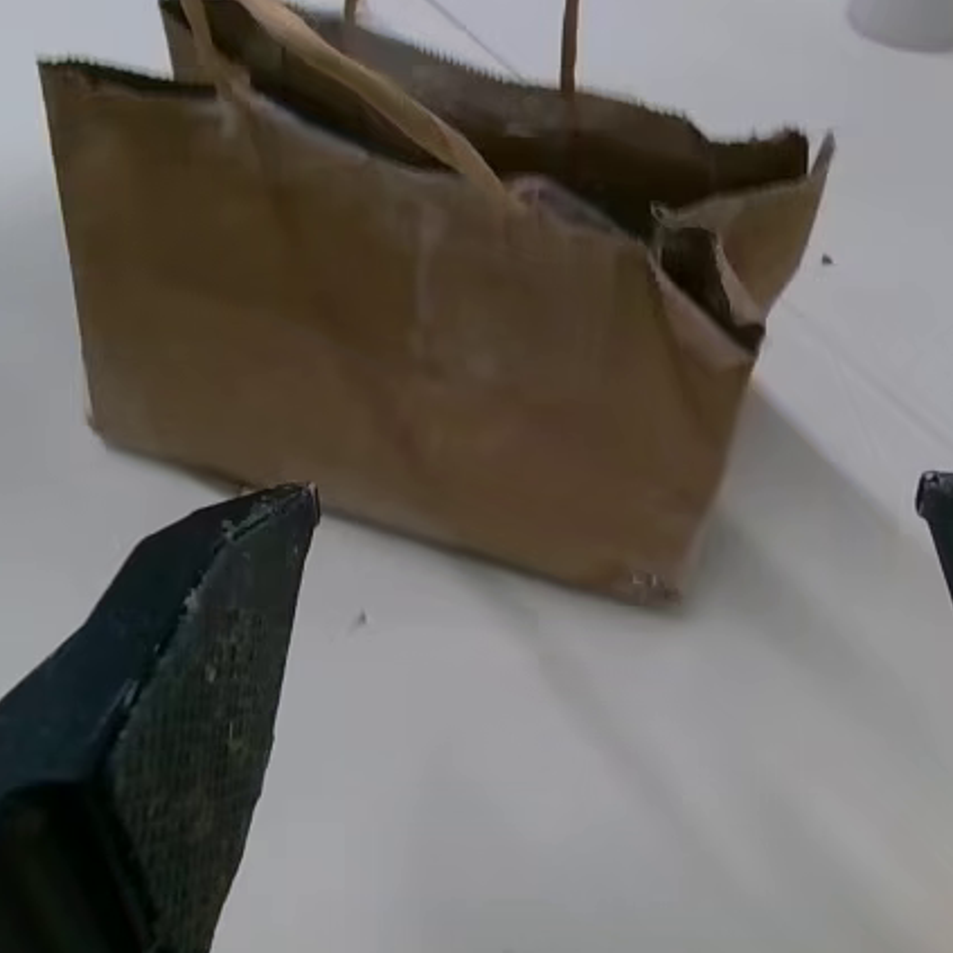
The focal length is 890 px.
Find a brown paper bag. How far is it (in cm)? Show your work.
Pixel: (476, 312)
Edges: (54, 160), (746, 378)
Apparent span = √((746 − 54)² + (378 − 160)²) = 726 px
Real span ≈ 18.4 cm
Depth = focal length × real span ÷ apparent span = 890 × 18.4 ÷ 726 = 22.6 cm
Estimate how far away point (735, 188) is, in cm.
22.1
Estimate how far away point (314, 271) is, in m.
0.226
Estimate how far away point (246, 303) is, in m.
0.237
